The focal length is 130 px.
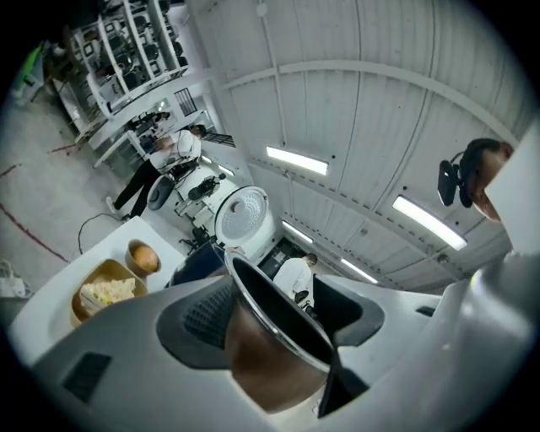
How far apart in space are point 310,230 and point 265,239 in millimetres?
1698

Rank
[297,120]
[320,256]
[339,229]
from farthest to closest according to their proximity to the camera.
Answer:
[320,256], [339,229], [297,120]

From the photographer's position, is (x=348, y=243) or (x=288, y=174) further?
(x=348, y=243)

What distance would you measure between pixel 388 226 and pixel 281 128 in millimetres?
2592

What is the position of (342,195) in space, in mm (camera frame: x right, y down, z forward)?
(1339, -372, 2248)

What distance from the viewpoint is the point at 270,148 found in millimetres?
2105

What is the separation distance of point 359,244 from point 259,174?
347.5 cm

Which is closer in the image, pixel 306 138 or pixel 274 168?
pixel 306 138

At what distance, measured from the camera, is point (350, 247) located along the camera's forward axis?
321.7 centimetres

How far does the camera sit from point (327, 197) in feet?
7.552

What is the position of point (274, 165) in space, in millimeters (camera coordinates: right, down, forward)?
(42, -1230, 3074)

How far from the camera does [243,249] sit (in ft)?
12.951

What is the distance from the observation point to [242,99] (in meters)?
2.105

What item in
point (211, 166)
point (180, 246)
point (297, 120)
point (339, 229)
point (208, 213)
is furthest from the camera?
point (211, 166)

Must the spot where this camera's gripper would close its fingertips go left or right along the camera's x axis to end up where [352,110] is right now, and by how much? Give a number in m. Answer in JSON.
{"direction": "right", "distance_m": 0.965}

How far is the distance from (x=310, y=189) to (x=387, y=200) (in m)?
1.394

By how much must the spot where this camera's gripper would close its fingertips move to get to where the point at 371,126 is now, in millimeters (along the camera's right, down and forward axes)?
(1190, -1133, 1018)

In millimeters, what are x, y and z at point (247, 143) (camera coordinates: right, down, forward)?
(-681, -1933, 3129)

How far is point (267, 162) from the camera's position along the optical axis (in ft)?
10.478

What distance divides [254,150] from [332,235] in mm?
3234

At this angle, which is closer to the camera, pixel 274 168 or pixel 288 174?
pixel 288 174

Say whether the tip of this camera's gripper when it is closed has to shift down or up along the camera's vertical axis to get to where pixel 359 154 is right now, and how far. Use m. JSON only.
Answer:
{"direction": "up", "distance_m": 0.905}

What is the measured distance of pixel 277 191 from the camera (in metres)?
3.914

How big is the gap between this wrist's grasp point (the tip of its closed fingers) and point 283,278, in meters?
1.462

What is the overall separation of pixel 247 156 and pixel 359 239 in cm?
369.1

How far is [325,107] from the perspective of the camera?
135.4 cm

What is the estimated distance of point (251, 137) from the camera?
287.6cm
